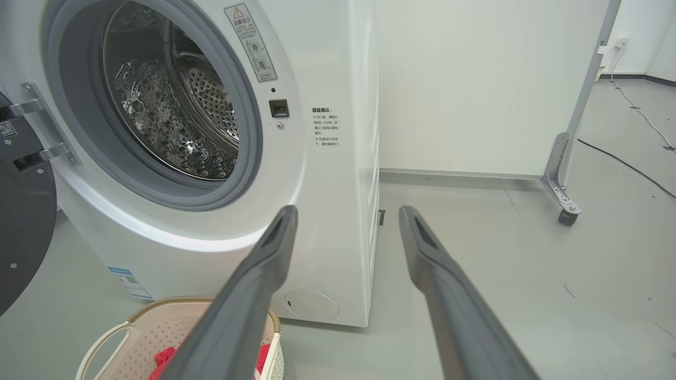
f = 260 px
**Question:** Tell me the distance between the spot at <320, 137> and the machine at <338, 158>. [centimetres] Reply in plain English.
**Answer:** roughly 3.3 cm

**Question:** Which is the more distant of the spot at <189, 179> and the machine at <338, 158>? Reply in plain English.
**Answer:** the spot at <189, 179>

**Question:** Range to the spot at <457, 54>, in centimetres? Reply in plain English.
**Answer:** Around 70.2 cm.

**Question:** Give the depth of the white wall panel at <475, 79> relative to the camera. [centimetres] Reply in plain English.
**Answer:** Estimated at 72.8 cm.

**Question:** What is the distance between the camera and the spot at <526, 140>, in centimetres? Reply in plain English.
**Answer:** Approximately 79.7 cm.

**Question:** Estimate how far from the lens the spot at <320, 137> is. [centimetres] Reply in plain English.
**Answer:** Looks like 30.7 cm.

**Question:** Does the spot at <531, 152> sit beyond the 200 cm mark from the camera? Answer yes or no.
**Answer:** no

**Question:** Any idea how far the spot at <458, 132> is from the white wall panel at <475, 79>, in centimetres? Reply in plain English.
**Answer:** I'd say 16.1 cm.

